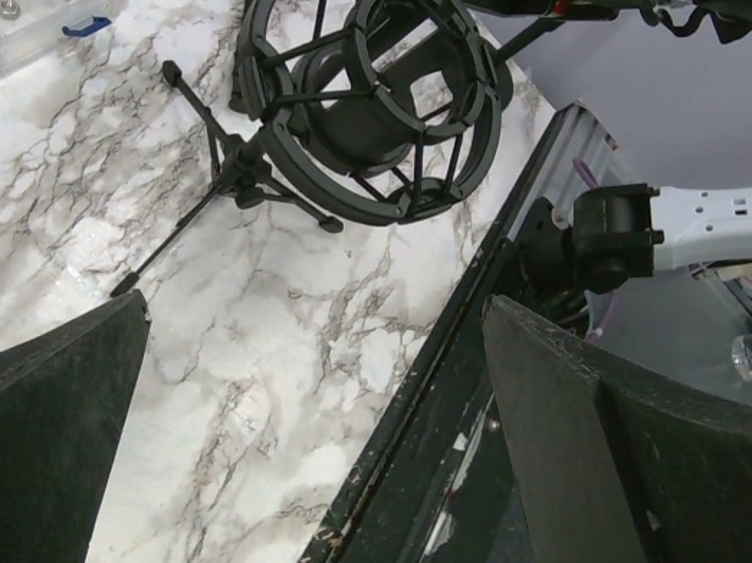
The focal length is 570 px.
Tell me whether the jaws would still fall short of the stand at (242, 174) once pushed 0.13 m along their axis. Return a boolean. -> True
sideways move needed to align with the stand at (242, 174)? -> 0.060 m to the left.
